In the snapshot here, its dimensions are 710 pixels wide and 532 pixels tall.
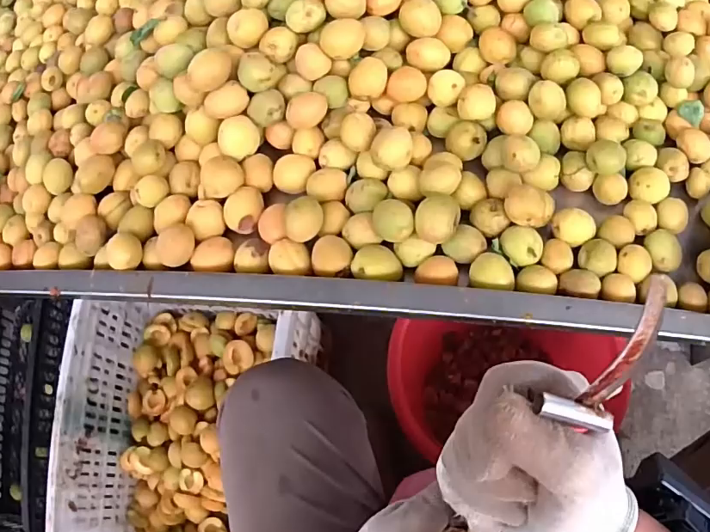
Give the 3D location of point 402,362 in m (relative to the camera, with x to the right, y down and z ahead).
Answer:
(0.056, 0.114, 0.620)

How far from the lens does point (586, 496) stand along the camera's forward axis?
0.182m

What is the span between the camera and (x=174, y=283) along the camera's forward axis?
19.08 inches

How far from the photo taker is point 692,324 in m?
0.397

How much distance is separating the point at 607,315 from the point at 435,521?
0.821 feet

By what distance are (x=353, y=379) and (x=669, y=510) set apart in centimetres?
66.2

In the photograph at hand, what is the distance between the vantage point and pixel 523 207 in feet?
1.492

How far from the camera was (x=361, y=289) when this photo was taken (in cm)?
45.6

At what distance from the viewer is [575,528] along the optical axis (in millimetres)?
189

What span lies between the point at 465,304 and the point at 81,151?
1.568 feet

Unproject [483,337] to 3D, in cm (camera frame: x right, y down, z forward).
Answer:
(21.2, 11.8, 85.3)

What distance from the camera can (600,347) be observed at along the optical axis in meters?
0.610

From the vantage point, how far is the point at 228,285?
0.475 metres

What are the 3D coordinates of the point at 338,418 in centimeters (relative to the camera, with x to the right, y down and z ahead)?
(-1.8, 14.0, 47.7)

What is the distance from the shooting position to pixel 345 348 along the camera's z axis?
2.961 feet
